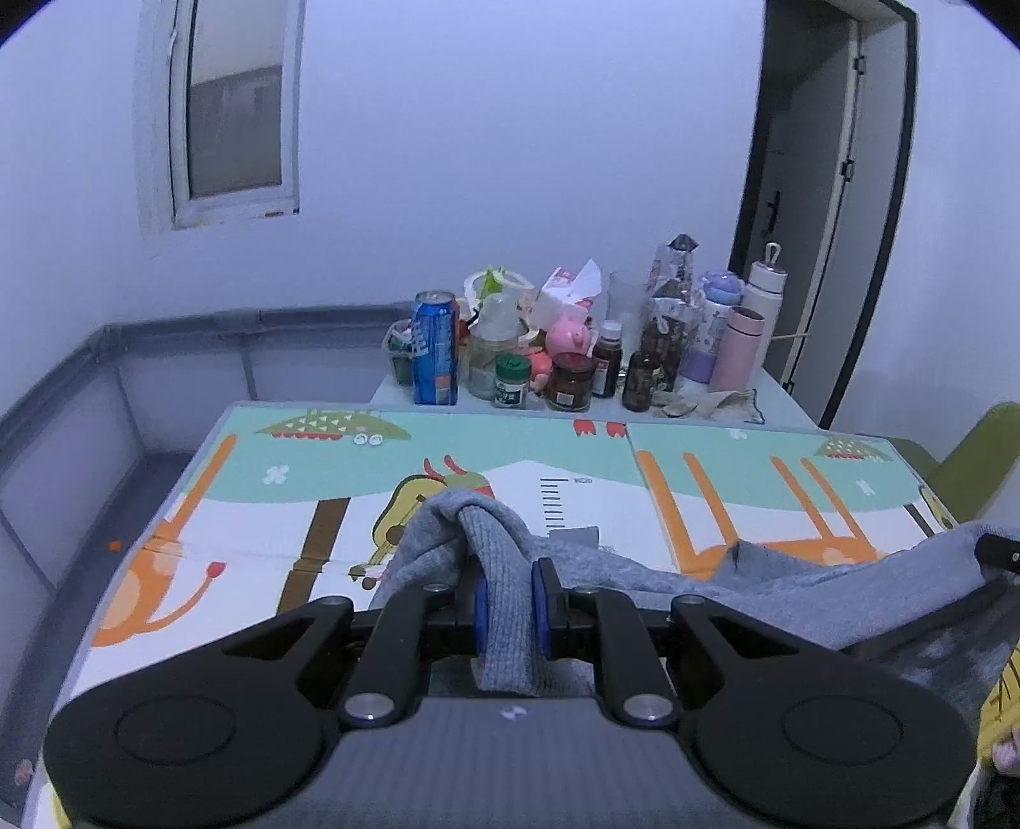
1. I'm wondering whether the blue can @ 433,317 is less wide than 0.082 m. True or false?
true
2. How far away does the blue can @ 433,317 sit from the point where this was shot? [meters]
Close to 0.608 m.
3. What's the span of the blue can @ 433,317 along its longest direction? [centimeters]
Approximately 16.4 cm.
